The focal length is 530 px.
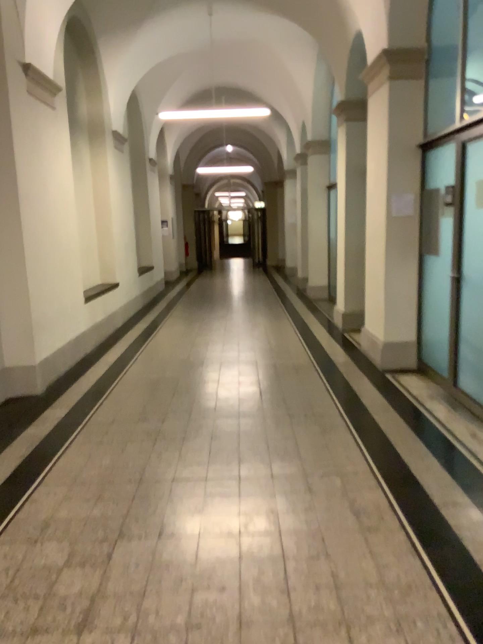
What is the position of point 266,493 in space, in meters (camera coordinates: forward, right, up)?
(2.96, 0.15, -0.99)

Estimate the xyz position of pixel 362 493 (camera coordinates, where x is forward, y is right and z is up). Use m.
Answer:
(2.93, 0.67, -0.98)

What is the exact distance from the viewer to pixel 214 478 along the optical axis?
3.16m

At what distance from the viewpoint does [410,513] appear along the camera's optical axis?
272cm

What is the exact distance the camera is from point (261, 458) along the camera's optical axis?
3.41 m

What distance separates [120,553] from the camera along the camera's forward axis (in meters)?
2.47

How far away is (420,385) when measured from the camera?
4.82 meters

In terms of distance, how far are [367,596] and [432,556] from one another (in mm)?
430

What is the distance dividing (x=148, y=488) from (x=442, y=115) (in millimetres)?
3703

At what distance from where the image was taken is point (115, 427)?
397cm

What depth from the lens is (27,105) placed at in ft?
15.9

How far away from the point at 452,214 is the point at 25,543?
3.81 metres

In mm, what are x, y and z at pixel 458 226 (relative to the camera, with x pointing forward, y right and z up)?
(4301, 1756, 715)

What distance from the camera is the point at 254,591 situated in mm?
2184

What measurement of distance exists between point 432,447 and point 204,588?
6.24 ft

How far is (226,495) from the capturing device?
2.95 meters

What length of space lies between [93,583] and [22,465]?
1.41 meters
